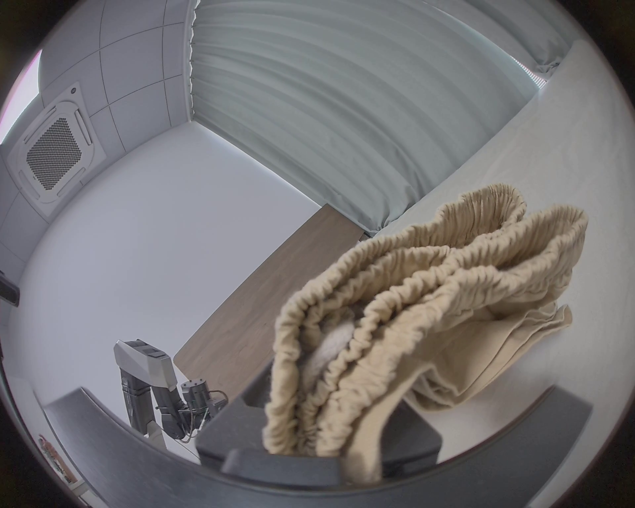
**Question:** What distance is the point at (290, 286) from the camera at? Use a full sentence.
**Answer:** From the lens, the point at (290, 286) is about 1.00 m away.

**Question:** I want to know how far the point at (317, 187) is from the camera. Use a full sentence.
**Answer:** The z-distance from the camera to the point at (317, 187) is 1.30 m.

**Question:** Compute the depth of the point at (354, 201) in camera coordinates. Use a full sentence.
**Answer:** By my estimate, the point at (354, 201) is 1.21 m from the camera.

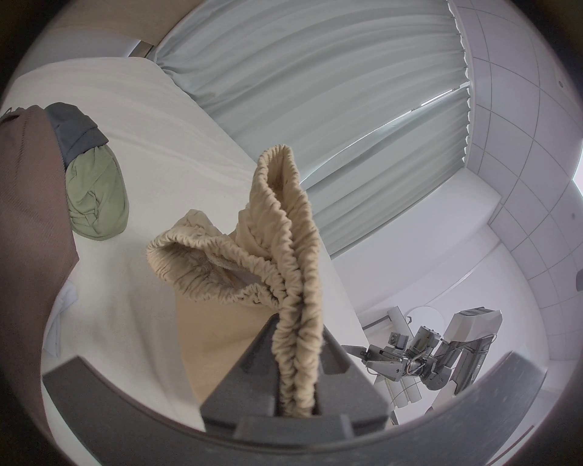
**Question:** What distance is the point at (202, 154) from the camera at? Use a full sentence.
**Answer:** From the lens, the point at (202, 154) is about 0.46 m away.

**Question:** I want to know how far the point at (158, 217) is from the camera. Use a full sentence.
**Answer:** The z-distance from the camera to the point at (158, 217) is 0.22 m.

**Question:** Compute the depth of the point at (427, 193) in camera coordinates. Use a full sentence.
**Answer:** By my estimate, the point at (427, 193) is 1.76 m from the camera.

